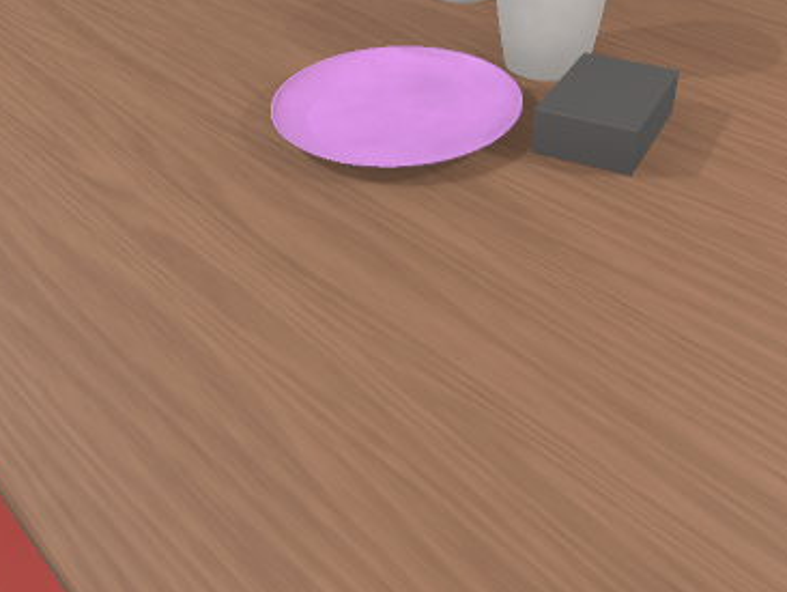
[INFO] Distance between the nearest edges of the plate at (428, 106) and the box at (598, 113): 1.6 cm
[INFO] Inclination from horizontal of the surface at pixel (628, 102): 0 degrees
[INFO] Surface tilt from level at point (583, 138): 90 degrees
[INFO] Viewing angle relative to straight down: 50 degrees
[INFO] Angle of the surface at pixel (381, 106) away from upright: 90 degrees
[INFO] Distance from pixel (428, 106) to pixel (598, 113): 13.3 cm
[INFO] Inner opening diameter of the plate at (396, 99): 17.5 cm
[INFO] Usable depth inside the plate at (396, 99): 1.1 cm
